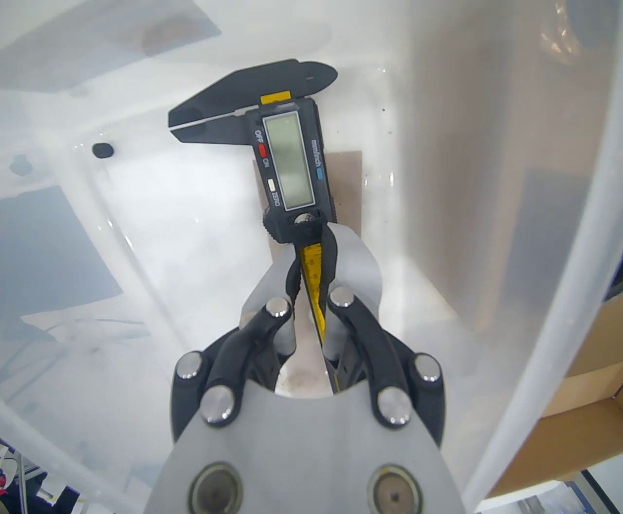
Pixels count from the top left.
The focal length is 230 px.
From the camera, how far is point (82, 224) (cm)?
roughly 13.5 centimetres
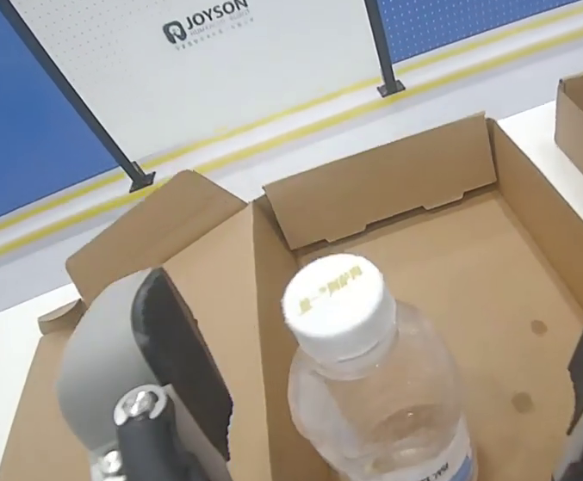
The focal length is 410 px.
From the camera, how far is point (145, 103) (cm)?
roughly 234.2 centimetres
